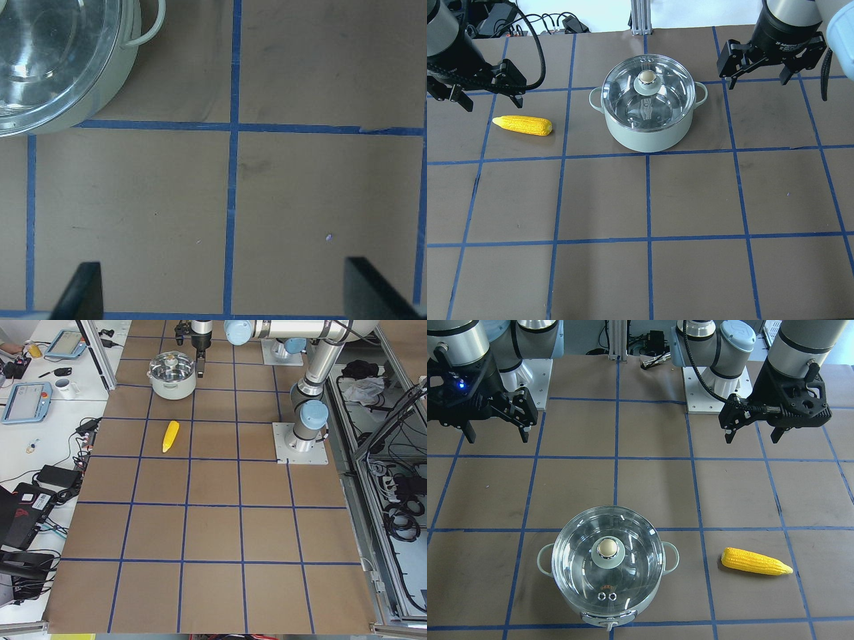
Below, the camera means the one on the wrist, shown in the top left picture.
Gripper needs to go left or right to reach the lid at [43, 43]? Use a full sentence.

For alignment with the lid at [43, 43], the direction of travel is left.

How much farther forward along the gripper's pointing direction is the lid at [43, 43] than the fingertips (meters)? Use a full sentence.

The approach-axis offset between the TCP and the lid at [43, 43] is 0.227 meters.

